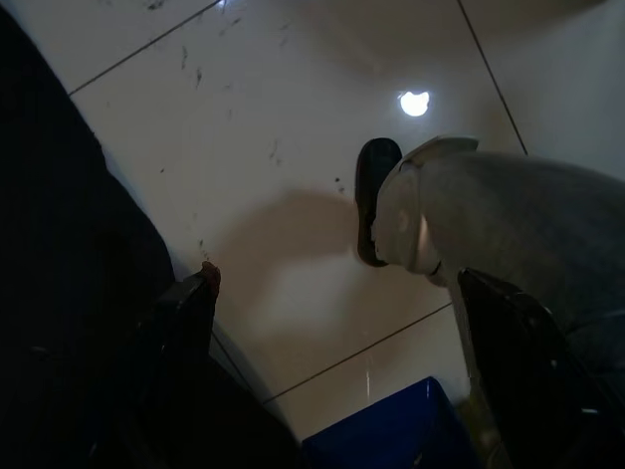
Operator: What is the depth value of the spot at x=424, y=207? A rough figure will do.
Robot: Roughly 24 cm.
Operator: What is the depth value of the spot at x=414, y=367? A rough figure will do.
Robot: Roughly 65 cm.
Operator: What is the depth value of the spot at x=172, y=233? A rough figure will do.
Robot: Roughly 59 cm.
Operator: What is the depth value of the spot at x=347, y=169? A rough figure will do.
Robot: Roughly 58 cm.
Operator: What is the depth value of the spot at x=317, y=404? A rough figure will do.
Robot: Roughly 66 cm.
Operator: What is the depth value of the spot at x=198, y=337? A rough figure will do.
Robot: Roughly 9 cm.
